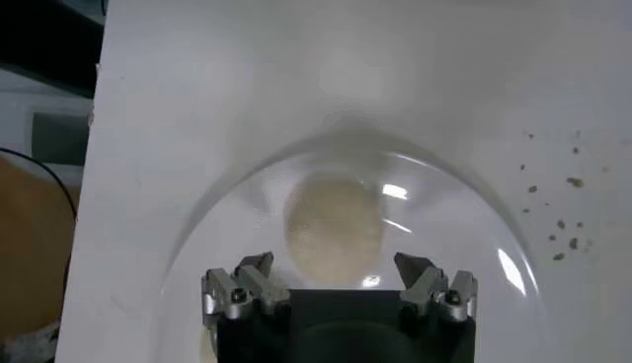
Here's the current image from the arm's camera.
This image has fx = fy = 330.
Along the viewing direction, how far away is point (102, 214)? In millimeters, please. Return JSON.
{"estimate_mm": 286}
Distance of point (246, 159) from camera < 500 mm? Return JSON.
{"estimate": true}
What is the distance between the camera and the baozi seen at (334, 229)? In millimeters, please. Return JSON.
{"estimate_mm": 282}
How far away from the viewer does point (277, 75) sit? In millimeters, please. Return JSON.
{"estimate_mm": 304}
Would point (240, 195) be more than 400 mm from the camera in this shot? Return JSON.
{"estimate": false}
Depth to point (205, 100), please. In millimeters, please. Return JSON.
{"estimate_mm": 300}
